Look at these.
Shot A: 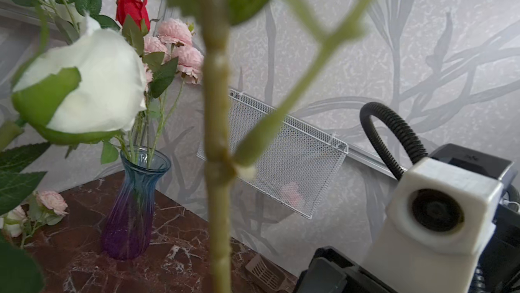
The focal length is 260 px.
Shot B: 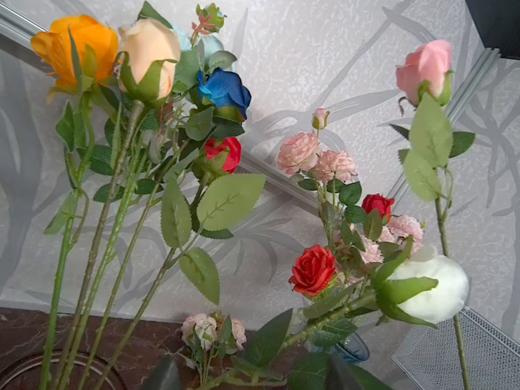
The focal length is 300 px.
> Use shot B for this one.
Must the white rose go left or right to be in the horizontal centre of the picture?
left
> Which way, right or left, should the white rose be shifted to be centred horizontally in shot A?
right
